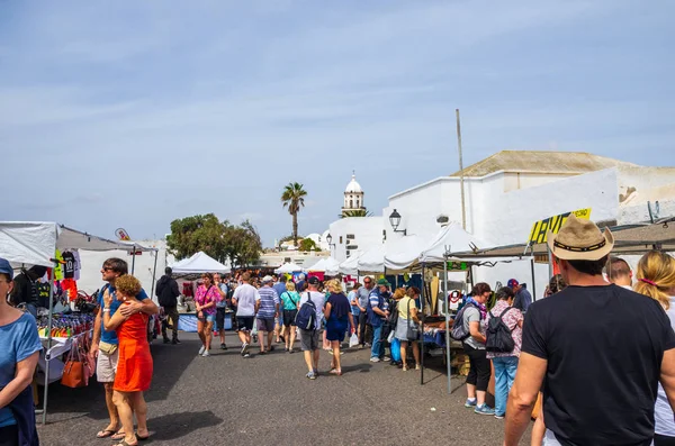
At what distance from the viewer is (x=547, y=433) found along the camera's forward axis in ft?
8.94

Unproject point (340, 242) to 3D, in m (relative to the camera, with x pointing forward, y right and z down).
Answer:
(41.94, 0.20, 1.37)

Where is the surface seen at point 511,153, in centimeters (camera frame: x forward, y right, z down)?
(3228, 956, -384)

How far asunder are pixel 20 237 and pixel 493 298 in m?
9.91

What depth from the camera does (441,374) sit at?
34.7 feet

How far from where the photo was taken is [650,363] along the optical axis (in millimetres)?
2535

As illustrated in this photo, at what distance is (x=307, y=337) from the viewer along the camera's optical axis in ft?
33.5

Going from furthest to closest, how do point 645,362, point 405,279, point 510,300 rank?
point 405,279
point 510,300
point 645,362

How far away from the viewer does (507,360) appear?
7.20 metres

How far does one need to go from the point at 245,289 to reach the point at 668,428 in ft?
35.7

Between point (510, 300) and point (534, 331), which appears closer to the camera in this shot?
point (534, 331)

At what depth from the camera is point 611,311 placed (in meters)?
2.50

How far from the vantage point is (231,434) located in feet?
22.1

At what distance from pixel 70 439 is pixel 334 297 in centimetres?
523

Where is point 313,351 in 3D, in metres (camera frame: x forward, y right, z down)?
(10.44, -0.43, 2.28)

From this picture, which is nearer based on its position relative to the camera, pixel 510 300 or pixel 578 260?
pixel 578 260

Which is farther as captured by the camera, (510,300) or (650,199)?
(650,199)

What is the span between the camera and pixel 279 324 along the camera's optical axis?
643 inches

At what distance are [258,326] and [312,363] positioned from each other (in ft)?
11.3

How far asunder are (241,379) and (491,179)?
17051 mm

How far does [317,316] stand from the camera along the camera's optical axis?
10.8m

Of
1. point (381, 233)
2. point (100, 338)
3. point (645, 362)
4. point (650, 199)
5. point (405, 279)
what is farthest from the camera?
point (381, 233)

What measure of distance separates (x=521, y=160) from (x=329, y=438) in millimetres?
27446
